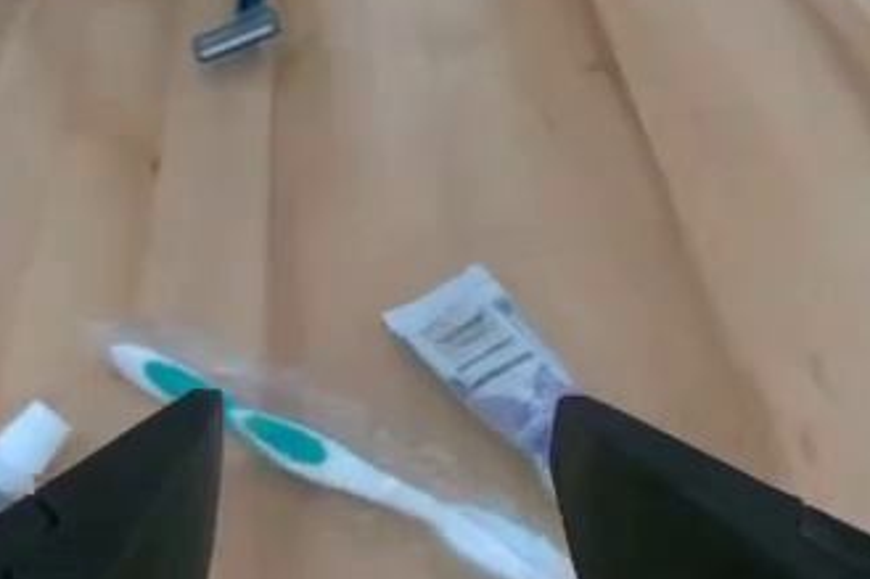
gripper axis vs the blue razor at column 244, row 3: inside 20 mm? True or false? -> false
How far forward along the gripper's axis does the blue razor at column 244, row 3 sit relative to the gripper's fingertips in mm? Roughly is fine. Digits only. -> 317
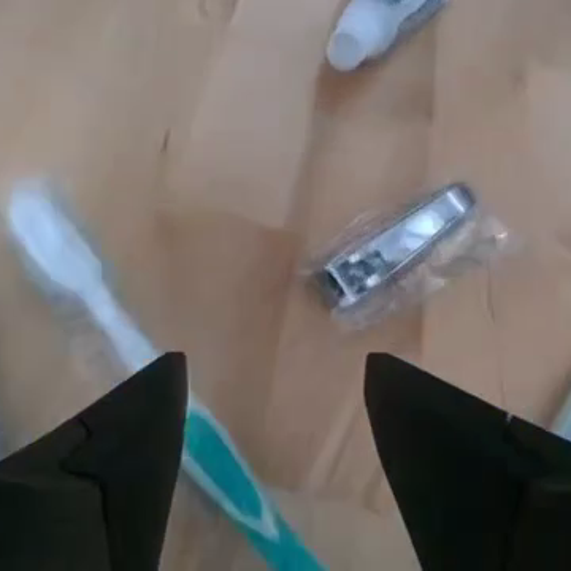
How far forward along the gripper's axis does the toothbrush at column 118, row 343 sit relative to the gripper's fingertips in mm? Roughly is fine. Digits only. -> 19
